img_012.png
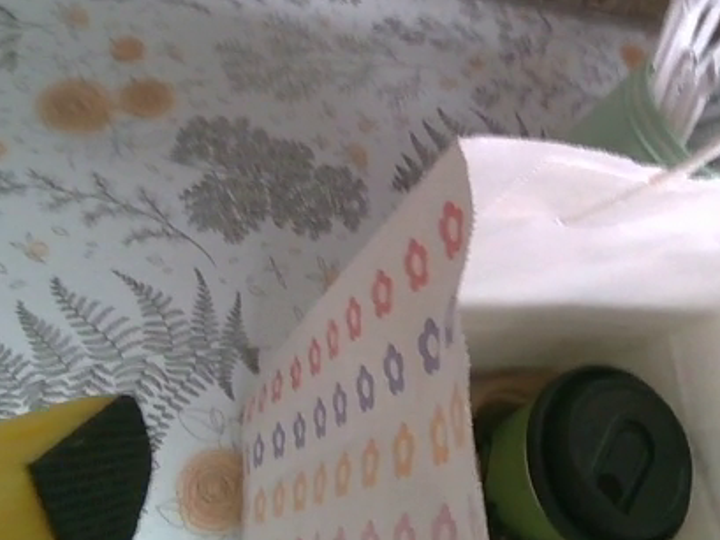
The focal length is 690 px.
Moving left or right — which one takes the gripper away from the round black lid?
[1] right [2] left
[2]

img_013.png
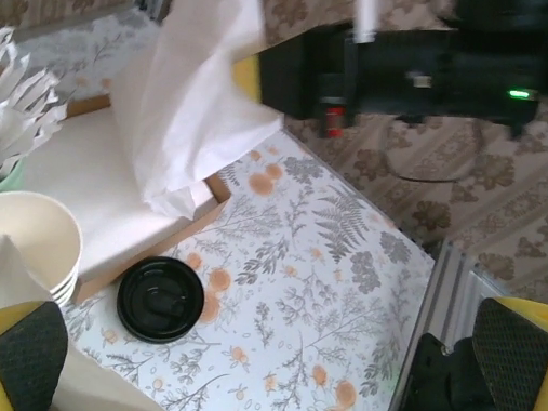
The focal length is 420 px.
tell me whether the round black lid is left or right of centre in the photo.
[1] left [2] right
[1]

